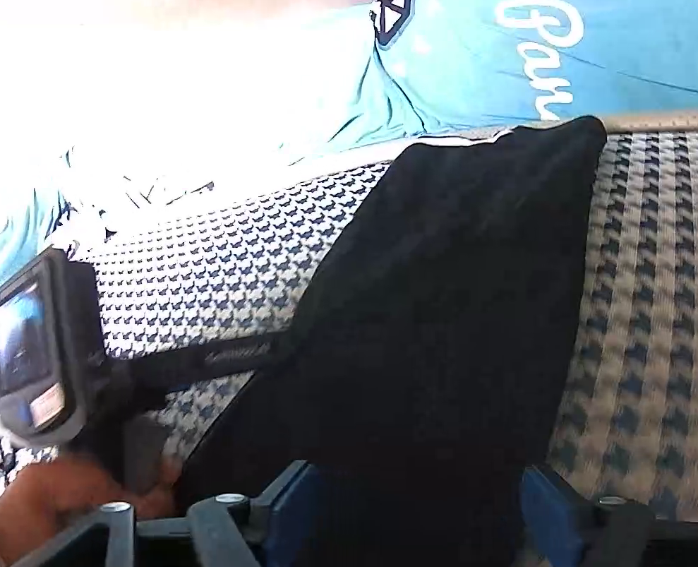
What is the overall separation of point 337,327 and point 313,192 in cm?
26.3

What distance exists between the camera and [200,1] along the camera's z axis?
140.4 cm

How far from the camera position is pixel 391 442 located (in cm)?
24.5

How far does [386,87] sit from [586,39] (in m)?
0.217

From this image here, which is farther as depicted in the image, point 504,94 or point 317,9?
point 317,9

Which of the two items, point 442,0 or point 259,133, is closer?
point 442,0

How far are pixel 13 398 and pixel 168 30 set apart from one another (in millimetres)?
1430

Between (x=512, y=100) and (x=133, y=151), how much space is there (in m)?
0.611

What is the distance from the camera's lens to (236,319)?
1.424 feet

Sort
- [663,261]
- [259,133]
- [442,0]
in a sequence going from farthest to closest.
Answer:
[259,133] > [442,0] > [663,261]

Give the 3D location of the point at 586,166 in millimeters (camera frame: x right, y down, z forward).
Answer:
(165, -87, 340)

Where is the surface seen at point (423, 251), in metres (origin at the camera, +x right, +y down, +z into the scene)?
(0.051, -0.022, 0.361)

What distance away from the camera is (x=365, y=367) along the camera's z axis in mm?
296

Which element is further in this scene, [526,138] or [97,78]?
[97,78]

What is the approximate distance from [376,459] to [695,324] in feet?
0.584

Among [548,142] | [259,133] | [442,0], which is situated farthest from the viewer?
[259,133]

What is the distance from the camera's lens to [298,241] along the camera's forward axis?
486mm

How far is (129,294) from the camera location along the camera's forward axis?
592 mm

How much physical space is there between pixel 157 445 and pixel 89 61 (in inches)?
51.15

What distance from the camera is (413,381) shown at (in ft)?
0.888

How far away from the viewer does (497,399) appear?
0.236m

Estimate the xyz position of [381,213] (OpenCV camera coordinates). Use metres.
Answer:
(0.025, -0.055, 0.412)

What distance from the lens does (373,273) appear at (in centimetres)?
36.5
